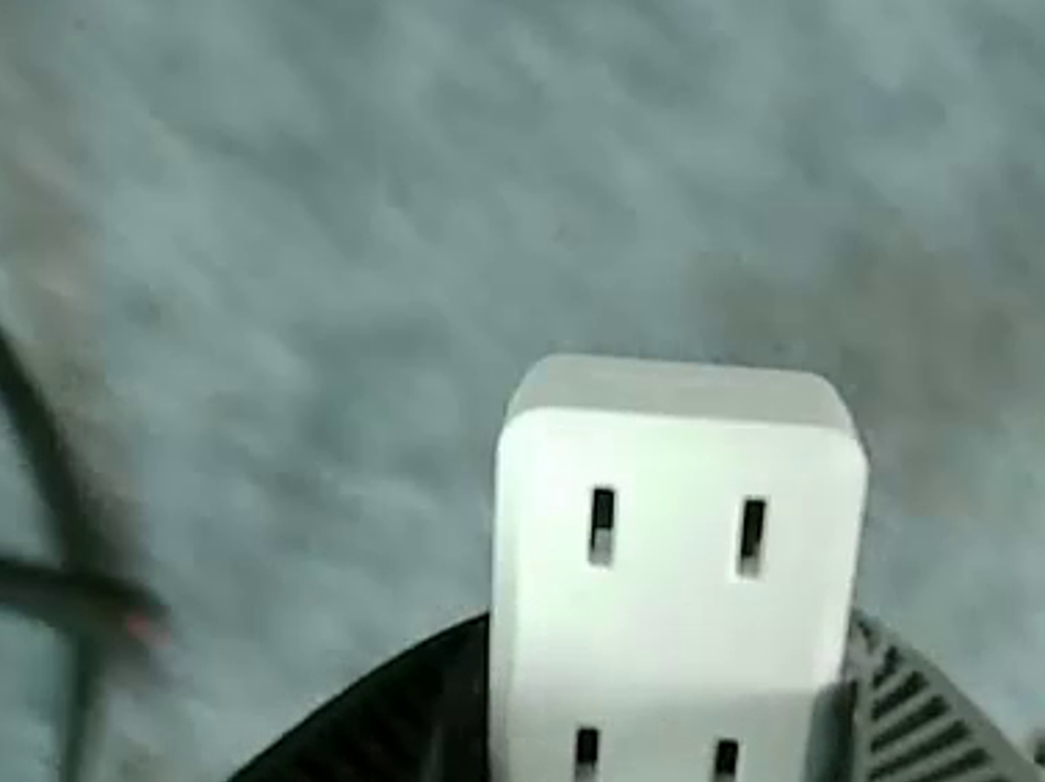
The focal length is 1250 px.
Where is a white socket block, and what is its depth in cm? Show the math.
Pixel: (681, 501)
Endpoints: (490, 643), (837, 668)
Size in the image = √((837 − 490)² + (668 − 643)²) = 348 px
True size ≈ 3.1 cm
Distance from the camera = focal length × true size / size in the image = 1250 × 3.1 / 348 = 11.1 cm
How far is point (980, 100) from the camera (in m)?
0.126
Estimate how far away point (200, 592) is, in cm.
15.0
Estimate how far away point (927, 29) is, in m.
0.120
